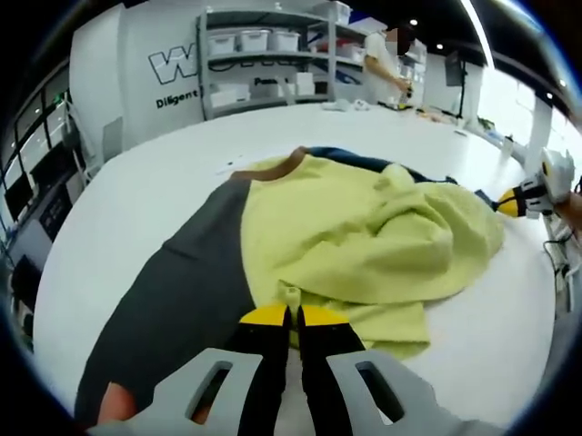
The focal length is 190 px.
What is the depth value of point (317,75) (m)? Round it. 2.35
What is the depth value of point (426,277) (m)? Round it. 0.11
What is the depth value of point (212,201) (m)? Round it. 0.22
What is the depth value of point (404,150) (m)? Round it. 0.39
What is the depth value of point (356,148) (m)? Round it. 0.38
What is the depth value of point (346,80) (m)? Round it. 2.62
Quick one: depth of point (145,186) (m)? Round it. 0.28
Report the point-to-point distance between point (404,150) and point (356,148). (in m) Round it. 0.13
